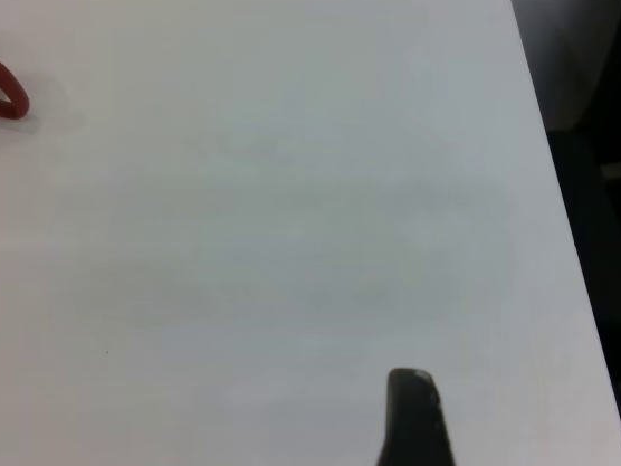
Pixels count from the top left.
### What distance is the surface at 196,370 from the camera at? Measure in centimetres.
48

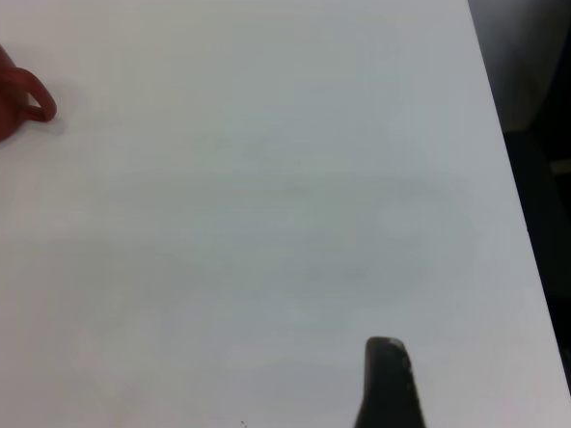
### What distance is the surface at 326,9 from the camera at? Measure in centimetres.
67

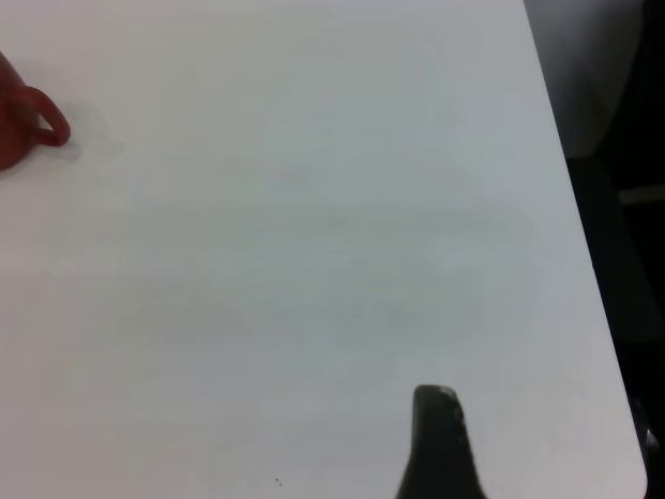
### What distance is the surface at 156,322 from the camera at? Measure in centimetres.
50

